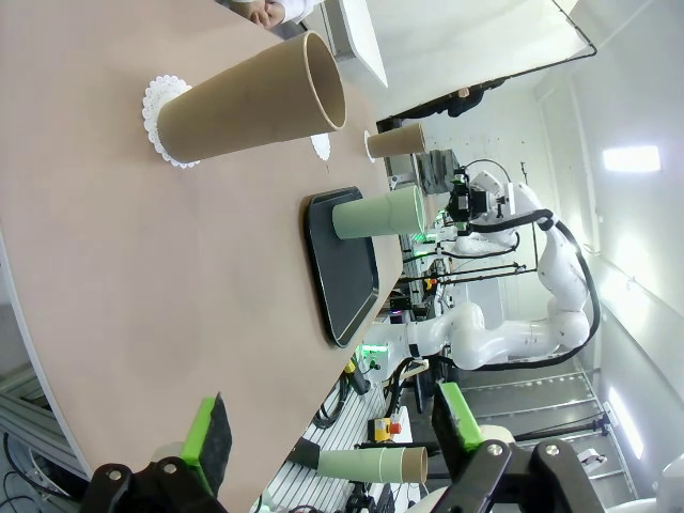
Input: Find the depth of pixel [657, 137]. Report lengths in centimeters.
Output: Approx. 207.8 cm
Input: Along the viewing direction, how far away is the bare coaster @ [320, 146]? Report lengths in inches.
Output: Approx. 27.5 in
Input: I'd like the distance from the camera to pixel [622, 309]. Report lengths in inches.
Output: Approx. 121.6 in
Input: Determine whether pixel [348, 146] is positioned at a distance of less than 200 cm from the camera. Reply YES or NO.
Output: YES
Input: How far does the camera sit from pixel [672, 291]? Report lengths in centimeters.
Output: Approx. 215.7 cm
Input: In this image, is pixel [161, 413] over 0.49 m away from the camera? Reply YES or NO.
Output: NO
